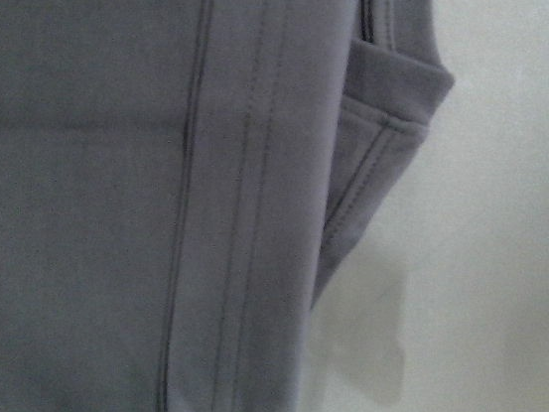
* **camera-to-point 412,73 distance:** 141 mm.
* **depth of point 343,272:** 151 mm.
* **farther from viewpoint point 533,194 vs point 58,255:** Point 533,194.
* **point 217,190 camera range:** 133 mm.
